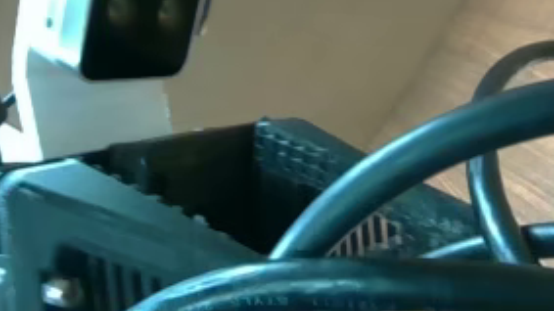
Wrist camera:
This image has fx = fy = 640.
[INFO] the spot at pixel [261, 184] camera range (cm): 21
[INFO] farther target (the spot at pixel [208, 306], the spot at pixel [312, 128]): spot at pixel [312, 128]
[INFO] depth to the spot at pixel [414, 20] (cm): 82
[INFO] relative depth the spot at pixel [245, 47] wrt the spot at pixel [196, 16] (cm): 63
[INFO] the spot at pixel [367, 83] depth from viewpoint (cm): 84
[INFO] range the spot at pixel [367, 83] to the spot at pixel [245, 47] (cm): 17
